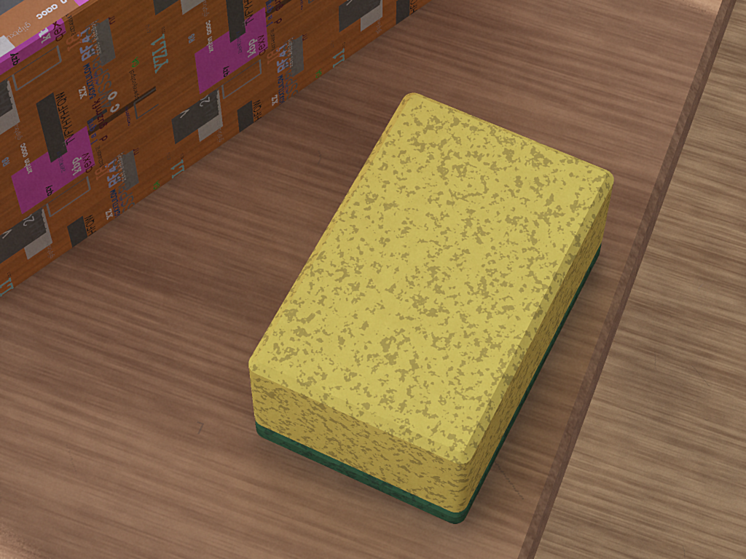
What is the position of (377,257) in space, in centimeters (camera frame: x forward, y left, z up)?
(48.1, -0.1, 0.5)

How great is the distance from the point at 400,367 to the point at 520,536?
55mm

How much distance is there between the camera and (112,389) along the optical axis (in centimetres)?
50.6

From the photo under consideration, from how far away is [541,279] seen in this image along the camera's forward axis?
1.568 feet

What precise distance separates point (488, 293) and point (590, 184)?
3.9 cm

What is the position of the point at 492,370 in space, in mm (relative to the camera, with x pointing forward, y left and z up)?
(466, -27, -21)

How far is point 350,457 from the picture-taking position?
1.583 feet

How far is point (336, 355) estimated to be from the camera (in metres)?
0.468

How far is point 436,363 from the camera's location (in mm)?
467

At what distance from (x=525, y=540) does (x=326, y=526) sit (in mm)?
48

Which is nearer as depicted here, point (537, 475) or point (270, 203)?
point (537, 475)

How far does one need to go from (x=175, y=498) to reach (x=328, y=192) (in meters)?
0.094

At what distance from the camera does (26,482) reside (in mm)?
494

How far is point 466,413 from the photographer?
46.1cm

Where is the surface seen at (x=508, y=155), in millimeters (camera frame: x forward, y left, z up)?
(495, -33, 30)

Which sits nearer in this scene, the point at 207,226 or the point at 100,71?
the point at 100,71

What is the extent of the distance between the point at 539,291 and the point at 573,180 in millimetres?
32

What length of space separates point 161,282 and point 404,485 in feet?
0.287

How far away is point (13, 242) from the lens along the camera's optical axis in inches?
19.82

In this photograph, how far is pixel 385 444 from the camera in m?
0.467
